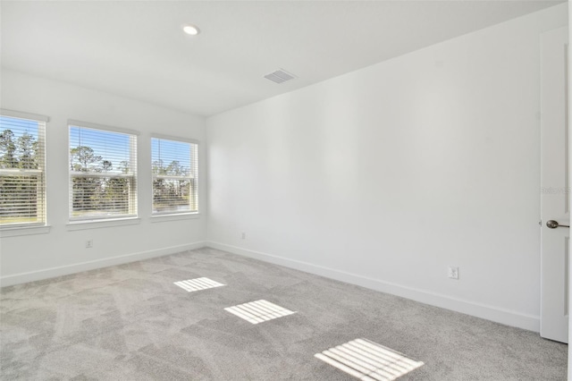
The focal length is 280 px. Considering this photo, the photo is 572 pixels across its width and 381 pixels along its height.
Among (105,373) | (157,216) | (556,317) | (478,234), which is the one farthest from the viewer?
(157,216)

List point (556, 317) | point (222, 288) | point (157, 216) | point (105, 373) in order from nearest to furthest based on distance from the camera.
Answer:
point (105, 373)
point (556, 317)
point (222, 288)
point (157, 216)

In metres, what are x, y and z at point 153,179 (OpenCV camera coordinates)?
(-2.27, -0.19, 4.83)

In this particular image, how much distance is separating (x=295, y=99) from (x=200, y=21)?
185 cm

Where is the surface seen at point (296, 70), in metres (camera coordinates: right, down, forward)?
(0.12, -1.44, 3.38)

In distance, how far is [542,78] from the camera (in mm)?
2182

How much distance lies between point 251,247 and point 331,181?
1.89m

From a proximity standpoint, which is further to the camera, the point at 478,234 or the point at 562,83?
the point at 478,234

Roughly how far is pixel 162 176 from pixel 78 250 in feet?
5.42

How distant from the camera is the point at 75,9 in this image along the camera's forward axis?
7.37 feet

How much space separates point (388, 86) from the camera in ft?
10.3

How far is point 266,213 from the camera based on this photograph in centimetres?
448

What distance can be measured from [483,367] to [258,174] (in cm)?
353

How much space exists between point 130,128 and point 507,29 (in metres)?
4.83

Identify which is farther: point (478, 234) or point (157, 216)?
point (157, 216)

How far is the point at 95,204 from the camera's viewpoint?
13.6 feet

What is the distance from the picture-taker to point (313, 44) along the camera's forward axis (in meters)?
2.79

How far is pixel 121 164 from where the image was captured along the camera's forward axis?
4.41 metres

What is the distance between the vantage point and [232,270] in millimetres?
4012

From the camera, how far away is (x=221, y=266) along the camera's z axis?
4.23m

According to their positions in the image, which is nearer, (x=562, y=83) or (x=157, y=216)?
(x=562, y=83)

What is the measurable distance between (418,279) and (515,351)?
98 cm

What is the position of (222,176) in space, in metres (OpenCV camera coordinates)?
(-1.16, -0.26, 5.22)
